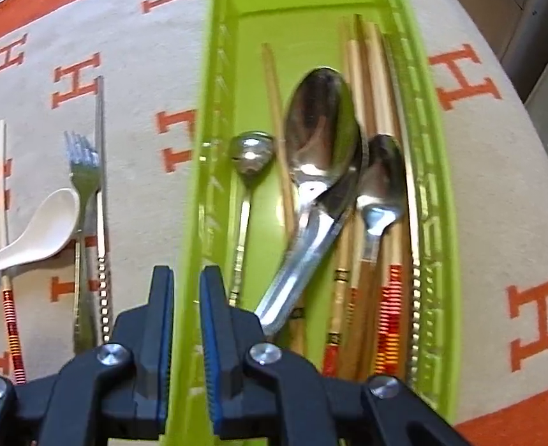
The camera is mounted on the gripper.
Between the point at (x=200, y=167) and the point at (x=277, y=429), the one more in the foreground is the point at (x=277, y=429).
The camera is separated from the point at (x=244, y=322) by 3.9 inches.
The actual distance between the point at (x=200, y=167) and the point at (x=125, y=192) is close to 3.1 inches.
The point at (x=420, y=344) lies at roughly 6.9 inches from the camera.
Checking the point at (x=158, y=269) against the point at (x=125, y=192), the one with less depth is the point at (x=158, y=269).
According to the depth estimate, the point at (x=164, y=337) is 3.5 inches from the camera.
